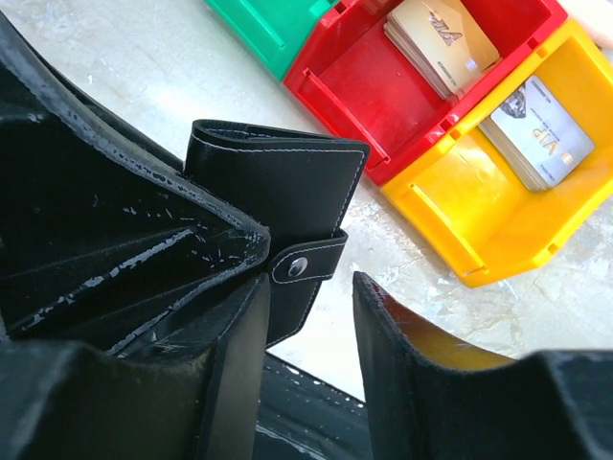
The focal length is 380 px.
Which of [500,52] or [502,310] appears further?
[502,310]

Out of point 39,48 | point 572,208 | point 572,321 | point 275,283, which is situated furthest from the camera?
point 572,321

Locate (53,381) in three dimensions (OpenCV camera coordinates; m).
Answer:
(-0.022, 0.013, 0.032)

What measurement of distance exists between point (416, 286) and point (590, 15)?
0.28 m

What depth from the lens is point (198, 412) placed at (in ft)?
0.19

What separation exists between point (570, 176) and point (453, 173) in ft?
0.32

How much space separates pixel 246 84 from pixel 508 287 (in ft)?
1.02

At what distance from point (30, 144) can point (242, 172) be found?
0.05 m

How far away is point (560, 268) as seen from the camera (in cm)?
35.9

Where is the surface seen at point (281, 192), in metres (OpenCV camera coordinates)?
(-0.011, -0.015, 0.128)

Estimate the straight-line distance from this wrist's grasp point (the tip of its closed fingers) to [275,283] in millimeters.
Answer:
14

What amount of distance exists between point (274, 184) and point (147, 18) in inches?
12.11

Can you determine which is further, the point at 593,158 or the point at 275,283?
the point at 593,158

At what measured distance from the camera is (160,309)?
0.11 meters

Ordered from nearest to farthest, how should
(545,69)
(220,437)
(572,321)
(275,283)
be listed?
(220,437), (275,283), (545,69), (572,321)

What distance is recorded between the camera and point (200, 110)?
13.37 inches

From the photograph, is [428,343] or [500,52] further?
[500,52]

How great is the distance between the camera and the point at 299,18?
0.900 ft

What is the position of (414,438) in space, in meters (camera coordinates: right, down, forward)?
(0.017, 0.035, 0.064)

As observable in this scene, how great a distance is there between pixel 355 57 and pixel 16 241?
32.4 centimetres

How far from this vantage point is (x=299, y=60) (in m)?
0.29

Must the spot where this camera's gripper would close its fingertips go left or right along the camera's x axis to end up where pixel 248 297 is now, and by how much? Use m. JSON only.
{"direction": "left", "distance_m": 0.018}

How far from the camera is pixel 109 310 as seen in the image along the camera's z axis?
0.331ft

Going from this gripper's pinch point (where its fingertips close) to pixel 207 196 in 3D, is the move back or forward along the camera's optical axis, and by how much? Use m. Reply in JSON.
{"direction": "back", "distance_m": 0.046}

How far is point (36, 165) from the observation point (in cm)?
7.0

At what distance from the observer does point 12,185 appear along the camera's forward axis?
0.229 feet

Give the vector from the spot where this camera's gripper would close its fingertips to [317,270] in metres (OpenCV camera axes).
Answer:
(0.003, -0.003, 0.013)
